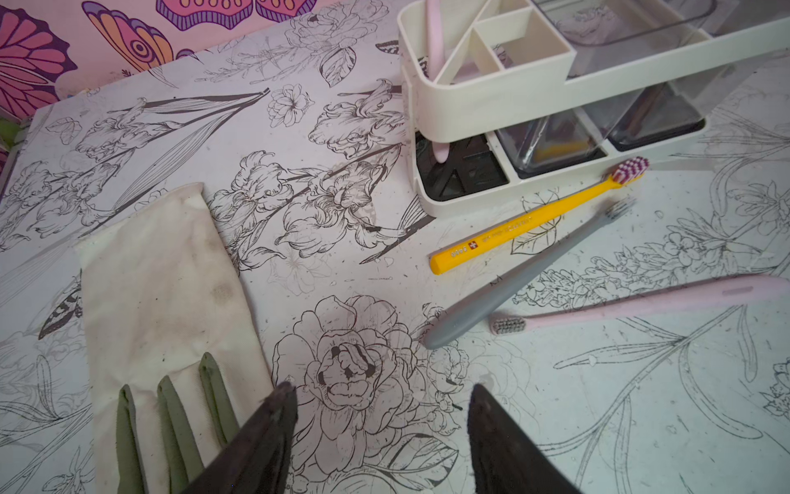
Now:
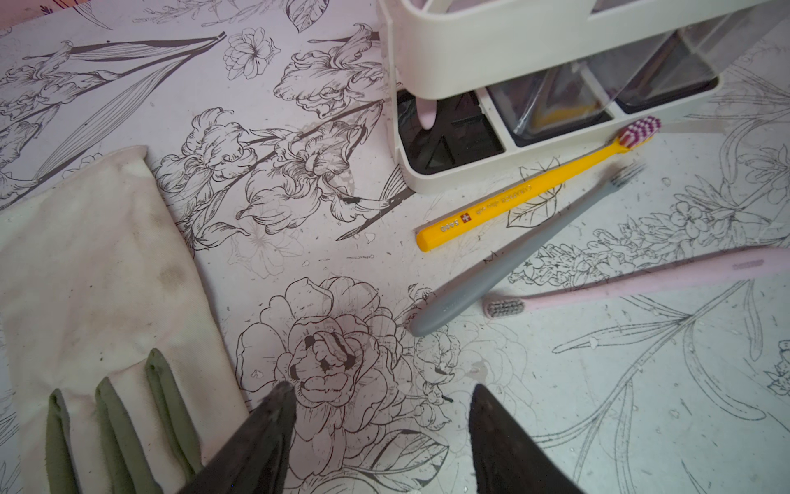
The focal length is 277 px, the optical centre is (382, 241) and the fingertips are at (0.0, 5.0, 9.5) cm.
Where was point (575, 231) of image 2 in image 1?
[573, 258]
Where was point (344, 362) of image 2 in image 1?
[365, 371]
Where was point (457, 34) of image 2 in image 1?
[461, 98]
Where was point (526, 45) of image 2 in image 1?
[516, 104]
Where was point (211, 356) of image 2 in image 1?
[252, 361]
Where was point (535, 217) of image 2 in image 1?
[536, 246]
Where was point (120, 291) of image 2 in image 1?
[180, 303]
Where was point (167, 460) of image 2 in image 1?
[214, 448]
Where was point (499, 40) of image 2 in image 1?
[494, 101]
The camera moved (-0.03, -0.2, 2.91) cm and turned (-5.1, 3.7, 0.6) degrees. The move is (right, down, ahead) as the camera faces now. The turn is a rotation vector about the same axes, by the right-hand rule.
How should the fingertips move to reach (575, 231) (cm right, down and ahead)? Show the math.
In image 1: (573, 258)
Lens distortion: small
Corrected for the turn = (573, 258) rotated by (5.1, -3.7, -0.6) degrees = (548, 231)
Disparity in x = 548 - 575 = -27 px
Pixels from centre = 548 - 382 = 166 px
Depth = (focal length × move right - pixels from centre × move ahead) / disparity = (277 × (-0.03) - 166 × 2.91) / (-27) = (-8.31 - 483.06) / (-27) = -491.37 / (-27) = 18.2 cm
Right of the camera = (x - centre x) × depth / focal length = (575 - 382) × 18.2 / 277 = 12.7 cm
Down from the camera = (y - centre y) × depth / focal length = (231 - 241) × 18.2 / 277 = -0.7 cm
Offset = (right, down, depth) - fingertips = (12.7, -0.7, 18.2) - (0.0, 5.0, 9.5) = (12.7, -5.7, 8.7) cm
Would closing now pinch that exact spot? no
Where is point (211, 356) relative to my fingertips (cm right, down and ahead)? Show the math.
In image 1: (252, 361)
Lens distortion: small
Corrected for the turn = (252, 361) rotated by (5.1, -3.7, -0.6) degrees = (236, 337)
Disparity in x = 236 - 211 = 25 px
Pixels from centre = 236 - 382 = -146 px
Depth = (focal length × move right - pixels from centre × move ahead) / disparity = (277 × (-0.03) - (-146) × 2.91) / 25 = (-8.31 - (-424.86)) / 25 = 416.55 / 25 = 16.7 cm
Right of the camera ≈ -10.3 cm
Down from the camera ≈ 6.5 cm
Offset = (right, down, depth) - fingertips = (-10.3, 6.5, 16.7) - (0.0, 5.0, 9.5) = (-10.3, 1.5, 7.2) cm
Would closing now pinch that exact spot? no
